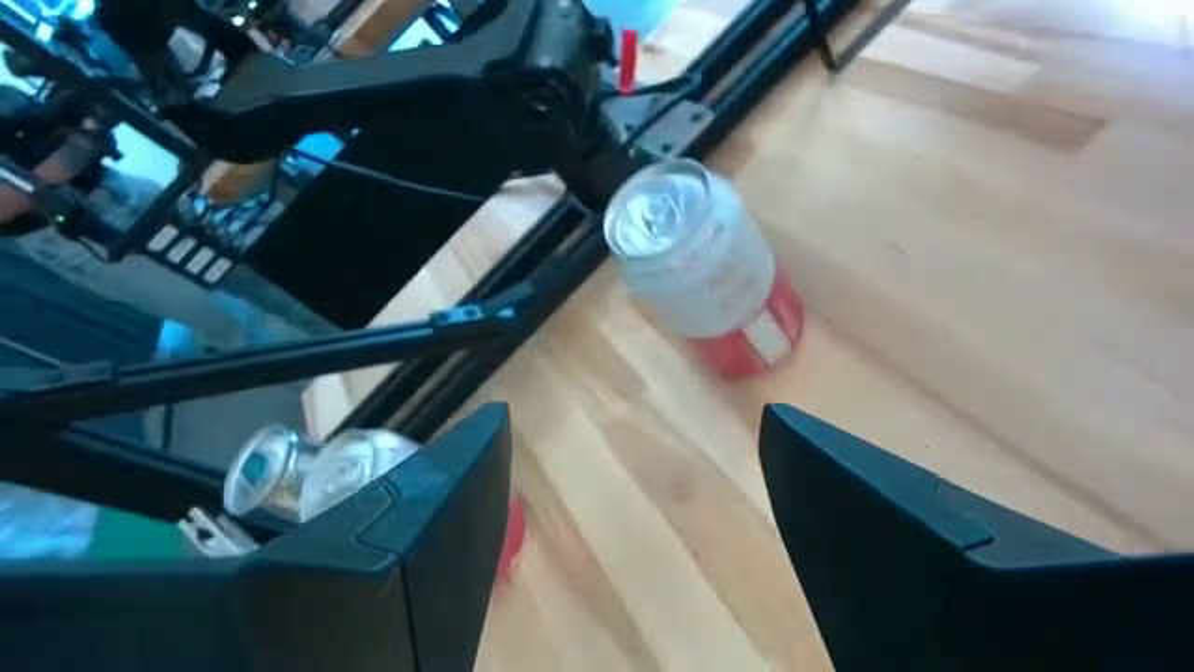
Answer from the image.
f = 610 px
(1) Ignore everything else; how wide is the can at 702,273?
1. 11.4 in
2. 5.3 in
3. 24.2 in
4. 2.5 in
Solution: 4
